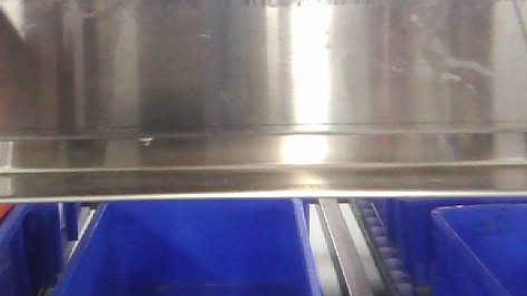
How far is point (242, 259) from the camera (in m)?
0.907
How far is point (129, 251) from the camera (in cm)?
91.8
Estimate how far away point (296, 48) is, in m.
0.241
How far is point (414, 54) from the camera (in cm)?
24.1
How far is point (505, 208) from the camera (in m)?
0.833
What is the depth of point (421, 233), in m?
0.907
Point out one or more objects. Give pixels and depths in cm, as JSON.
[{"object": "blue bin", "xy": [507, 272], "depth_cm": 85.7}]
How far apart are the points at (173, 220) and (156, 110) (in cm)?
68.4
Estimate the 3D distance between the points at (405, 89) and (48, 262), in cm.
84.9
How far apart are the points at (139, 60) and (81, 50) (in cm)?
2.6
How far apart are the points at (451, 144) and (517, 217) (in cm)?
66.4
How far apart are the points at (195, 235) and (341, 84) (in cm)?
71.7
